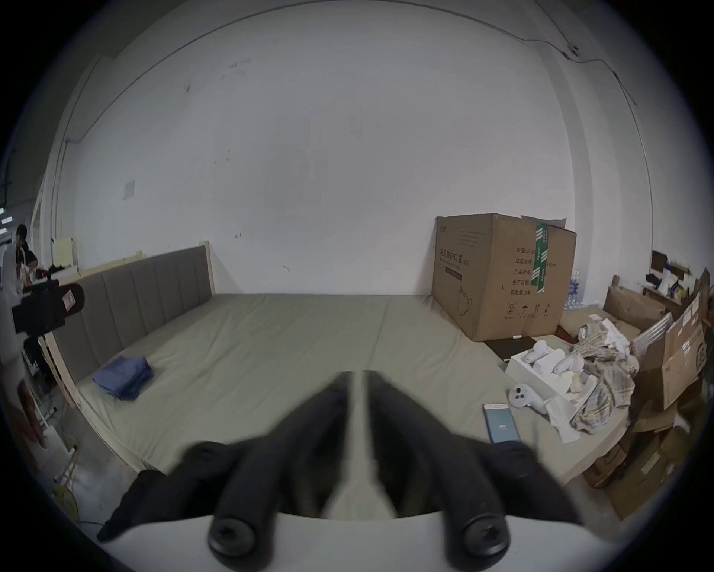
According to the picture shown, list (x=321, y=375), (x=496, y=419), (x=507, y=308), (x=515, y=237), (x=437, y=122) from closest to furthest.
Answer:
(x=496, y=419) → (x=321, y=375) → (x=515, y=237) → (x=507, y=308) → (x=437, y=122)

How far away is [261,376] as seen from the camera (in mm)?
537

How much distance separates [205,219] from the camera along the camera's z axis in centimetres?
117.6

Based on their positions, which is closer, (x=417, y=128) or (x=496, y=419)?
(x=496, y=419)

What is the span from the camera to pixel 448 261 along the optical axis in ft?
3.372

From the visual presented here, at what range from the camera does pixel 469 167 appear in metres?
1.077

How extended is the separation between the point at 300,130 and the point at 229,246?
34.46 inches

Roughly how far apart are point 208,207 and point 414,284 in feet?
4.883

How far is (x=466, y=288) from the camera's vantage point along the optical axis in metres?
0.837

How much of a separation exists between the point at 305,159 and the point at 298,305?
858 millimetres

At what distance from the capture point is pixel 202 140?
101.5cm

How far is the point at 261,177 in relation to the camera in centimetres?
111.7

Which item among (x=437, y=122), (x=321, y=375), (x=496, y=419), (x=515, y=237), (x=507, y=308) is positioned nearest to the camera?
(x=496, y=419)

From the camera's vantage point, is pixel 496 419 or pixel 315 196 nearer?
pixel 496 419

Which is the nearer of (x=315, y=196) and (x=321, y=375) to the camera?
(x=321, y=375)

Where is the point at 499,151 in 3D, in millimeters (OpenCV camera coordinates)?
(968, -917, 1023)

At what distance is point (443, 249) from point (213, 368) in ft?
3.886

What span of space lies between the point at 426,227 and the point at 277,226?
90.6 cm

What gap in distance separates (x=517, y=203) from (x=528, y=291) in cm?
85.4

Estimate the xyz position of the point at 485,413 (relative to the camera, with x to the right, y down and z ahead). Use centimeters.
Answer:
(31.8, 31.4, 39.6)

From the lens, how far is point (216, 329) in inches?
31.08

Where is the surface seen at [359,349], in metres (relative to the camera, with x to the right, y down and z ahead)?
(0.007, 0.216, 0.707)

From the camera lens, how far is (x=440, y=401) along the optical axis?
45.9 cm
